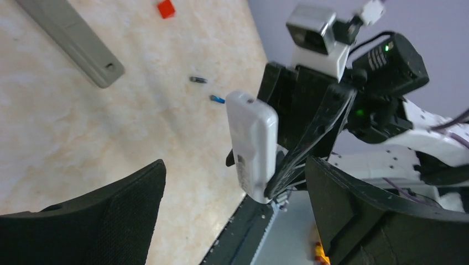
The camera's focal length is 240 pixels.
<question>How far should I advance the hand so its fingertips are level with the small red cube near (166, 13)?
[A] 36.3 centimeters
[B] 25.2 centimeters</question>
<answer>[A] 36.3 centimeters</answer>
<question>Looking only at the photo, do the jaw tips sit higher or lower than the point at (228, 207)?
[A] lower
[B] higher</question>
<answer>[B] higher</answer>
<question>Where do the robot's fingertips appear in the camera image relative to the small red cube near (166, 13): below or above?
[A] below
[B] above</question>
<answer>[A] below</answer>
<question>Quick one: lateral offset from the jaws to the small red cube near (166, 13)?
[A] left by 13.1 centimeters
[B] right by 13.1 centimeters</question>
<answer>[A] left by 13.1 centimeters</answer>
